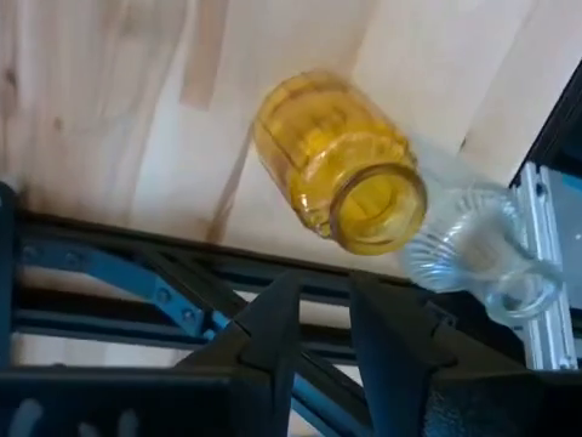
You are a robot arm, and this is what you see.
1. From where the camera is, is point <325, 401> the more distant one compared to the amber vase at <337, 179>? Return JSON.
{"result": true}
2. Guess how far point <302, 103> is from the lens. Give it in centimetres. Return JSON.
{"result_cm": 18.5}
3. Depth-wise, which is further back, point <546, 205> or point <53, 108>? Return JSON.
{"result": "point <546, 205>"}
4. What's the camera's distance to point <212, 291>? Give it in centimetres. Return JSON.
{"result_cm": 20.6}
